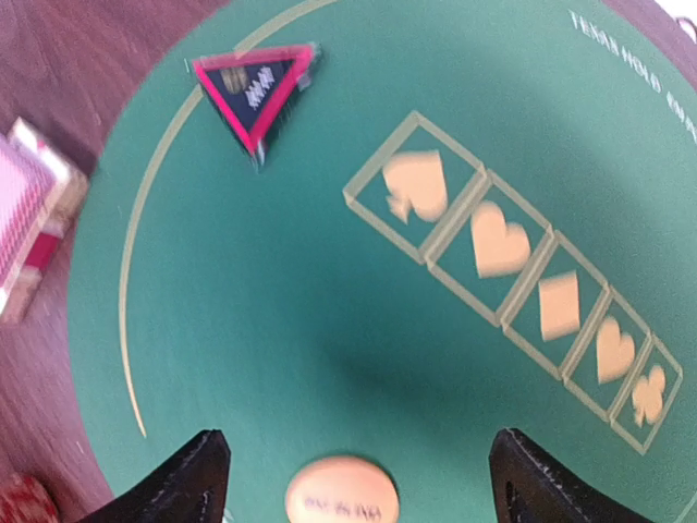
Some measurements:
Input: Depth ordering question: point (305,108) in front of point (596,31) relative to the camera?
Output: yes
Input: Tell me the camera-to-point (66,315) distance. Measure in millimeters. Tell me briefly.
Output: In this image, the depth of point (66,315) is roughly 146 millimetres.
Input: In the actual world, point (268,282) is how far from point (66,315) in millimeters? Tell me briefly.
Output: The vector from point (268,282) to point (66,315) has a length of 110 millimetres.
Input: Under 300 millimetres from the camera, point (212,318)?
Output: yes
